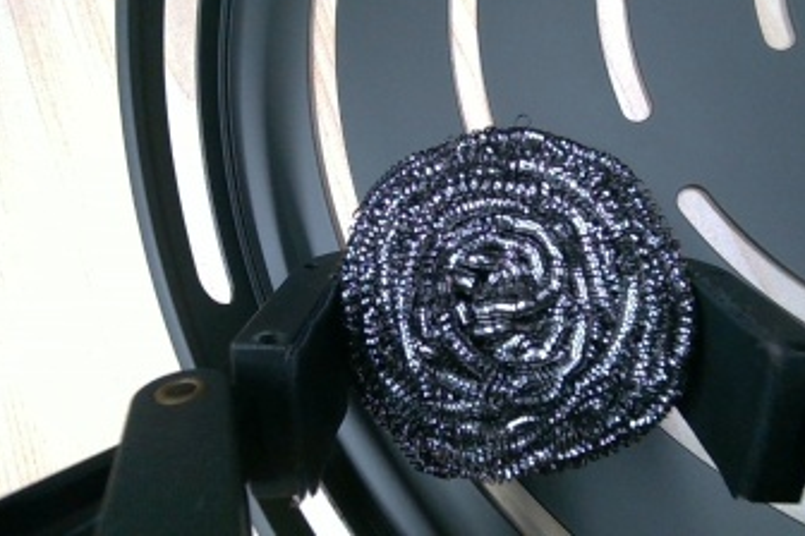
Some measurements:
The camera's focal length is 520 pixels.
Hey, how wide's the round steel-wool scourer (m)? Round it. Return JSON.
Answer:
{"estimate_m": 0.05}
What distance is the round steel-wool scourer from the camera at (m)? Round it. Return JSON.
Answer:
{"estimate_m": 0.07}
